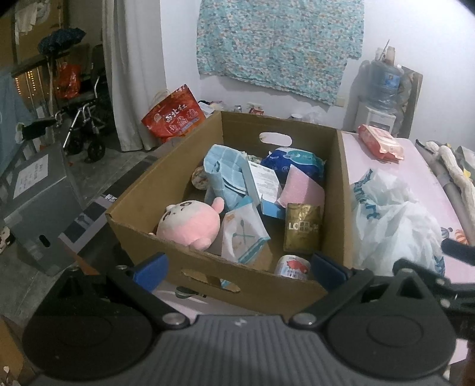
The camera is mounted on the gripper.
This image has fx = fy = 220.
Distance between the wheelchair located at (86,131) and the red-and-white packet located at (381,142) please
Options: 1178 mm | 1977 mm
1977 mm
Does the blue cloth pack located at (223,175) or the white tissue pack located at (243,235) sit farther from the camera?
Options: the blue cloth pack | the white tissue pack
the blue cloth pack
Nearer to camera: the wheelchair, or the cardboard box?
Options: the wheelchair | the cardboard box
the cardboard box
